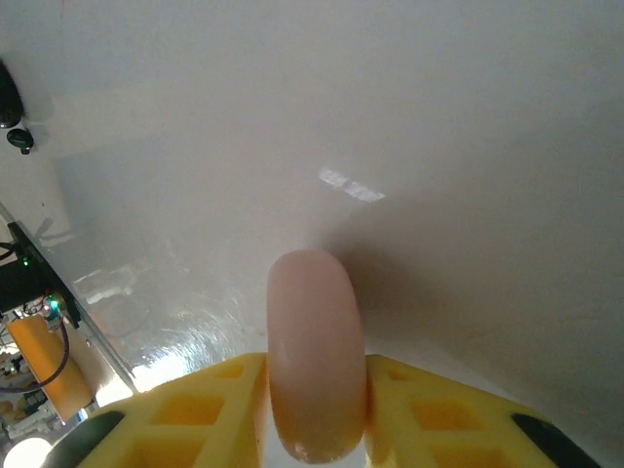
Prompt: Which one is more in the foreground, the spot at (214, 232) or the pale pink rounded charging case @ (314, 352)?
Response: The pale pink rounded charging case @ (314, 352).

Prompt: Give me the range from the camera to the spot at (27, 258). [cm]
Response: About 52.6 centimetres.

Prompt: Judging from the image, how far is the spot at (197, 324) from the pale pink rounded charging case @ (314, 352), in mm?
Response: About 147 millimetres.

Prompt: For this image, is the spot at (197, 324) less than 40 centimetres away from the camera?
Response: Yes.

